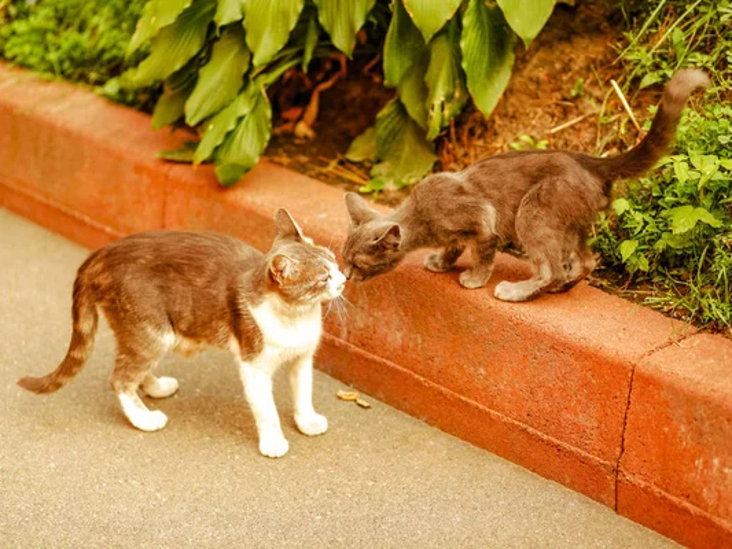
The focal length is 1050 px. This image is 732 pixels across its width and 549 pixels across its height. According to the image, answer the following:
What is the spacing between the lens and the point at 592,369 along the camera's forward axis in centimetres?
370

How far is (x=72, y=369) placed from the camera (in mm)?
4181

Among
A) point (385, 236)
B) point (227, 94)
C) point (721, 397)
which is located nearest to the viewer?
point (721, 397)

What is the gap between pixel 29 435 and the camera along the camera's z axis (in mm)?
4184

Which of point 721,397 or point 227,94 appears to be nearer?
point 721,397

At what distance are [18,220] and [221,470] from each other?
2.70 m

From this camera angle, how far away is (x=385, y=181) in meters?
5.05

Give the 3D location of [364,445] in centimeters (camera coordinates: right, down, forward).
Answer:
(-1, 69, 423)

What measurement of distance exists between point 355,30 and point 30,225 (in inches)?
92.3

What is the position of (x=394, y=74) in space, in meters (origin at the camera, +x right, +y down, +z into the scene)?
(0.14, -0.94, 4.91)

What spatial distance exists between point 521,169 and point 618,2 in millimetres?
1455

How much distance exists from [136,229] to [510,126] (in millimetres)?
1978

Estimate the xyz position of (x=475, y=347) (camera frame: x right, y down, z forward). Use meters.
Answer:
(0.43, 0.29, 4.08)

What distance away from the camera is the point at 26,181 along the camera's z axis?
5.96 meters

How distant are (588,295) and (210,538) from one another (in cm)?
170

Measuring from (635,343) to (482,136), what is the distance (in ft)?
5.63

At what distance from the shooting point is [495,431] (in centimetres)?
412

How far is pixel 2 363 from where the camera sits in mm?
4670

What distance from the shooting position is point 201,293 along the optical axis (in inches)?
161

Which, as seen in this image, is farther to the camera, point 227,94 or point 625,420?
point 227,94

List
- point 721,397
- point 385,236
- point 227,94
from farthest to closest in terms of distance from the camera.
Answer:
point 227,94, point 385,236, point 721,397

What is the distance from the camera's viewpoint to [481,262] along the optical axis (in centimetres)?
412
